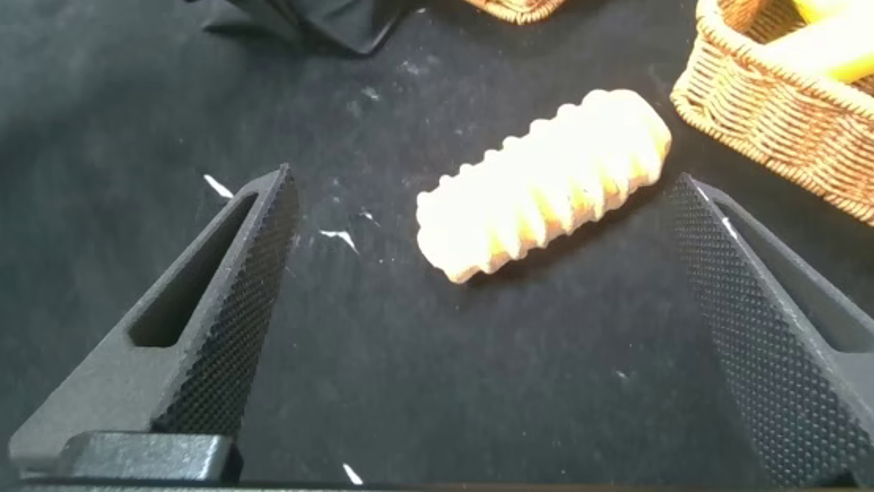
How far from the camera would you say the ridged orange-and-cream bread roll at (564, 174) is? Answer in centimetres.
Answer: 26.3
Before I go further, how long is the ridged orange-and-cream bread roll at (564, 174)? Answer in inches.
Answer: 5.7
